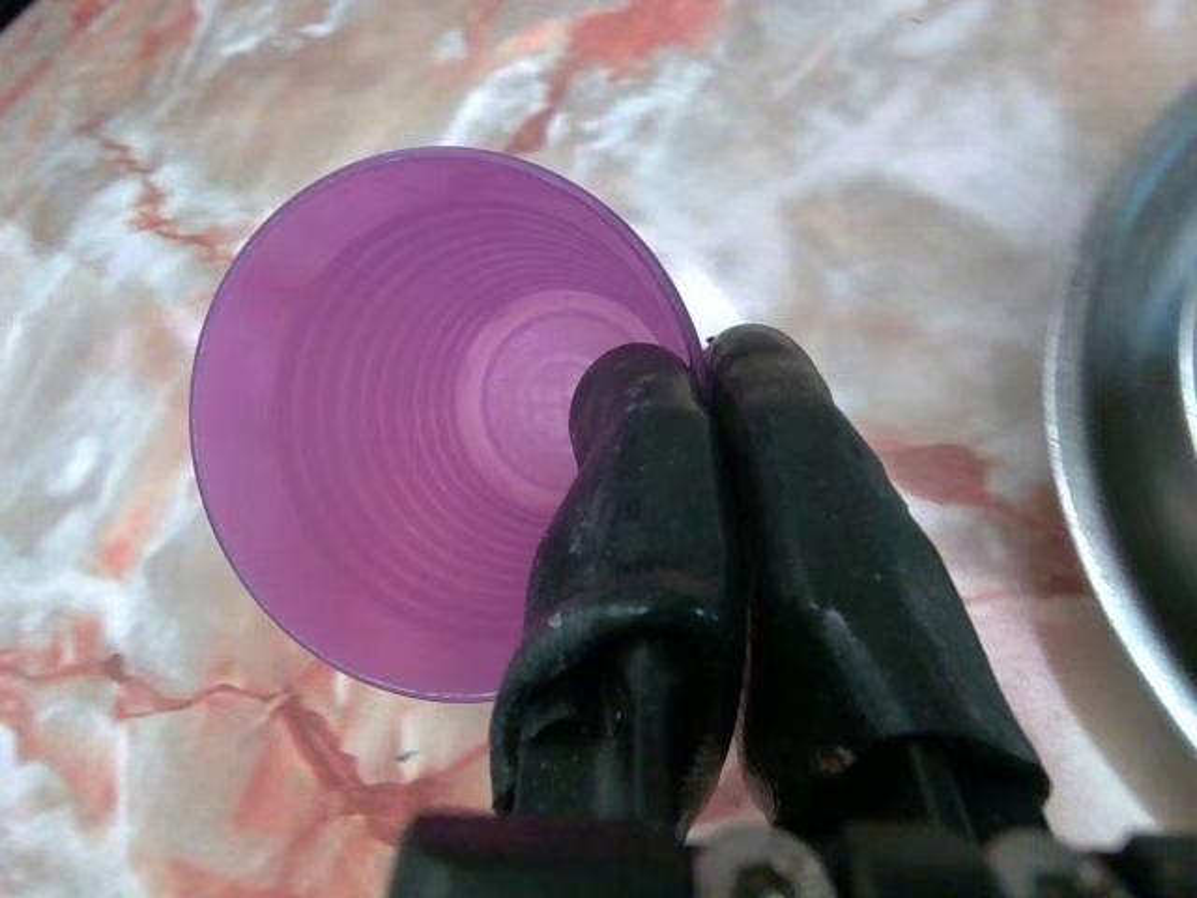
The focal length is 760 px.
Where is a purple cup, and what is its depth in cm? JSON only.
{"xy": [404, 328], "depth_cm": 13.8}
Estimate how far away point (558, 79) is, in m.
0.277
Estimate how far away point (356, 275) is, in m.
0.128
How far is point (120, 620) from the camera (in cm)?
24.8
